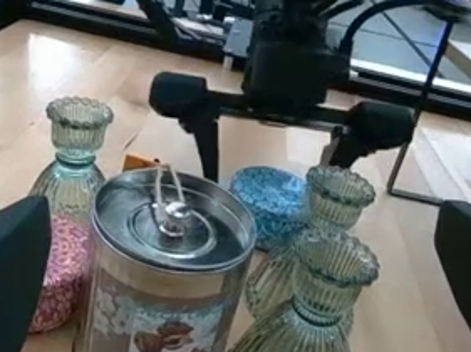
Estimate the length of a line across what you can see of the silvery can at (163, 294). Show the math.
Physical span ≈ 6.7 cm
Opposite edges: (85, 283), (236, 305)
Span in the image = sqrt((236 - 85)^2 + (305 - 283)^2) = 153 px
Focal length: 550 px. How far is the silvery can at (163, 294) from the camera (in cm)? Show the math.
Distance from the camera = focal length * physical span / span in the image = 550 * 6.7 / 153 = 24.1 cm
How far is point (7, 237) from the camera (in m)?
0.09
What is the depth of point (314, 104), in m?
0.40
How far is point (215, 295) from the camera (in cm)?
22.5
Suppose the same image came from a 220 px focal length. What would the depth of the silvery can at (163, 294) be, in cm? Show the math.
Distance from the camera = focal length * physical span / span in the image = 220 * 6.7 / 153 = 9.6 cm
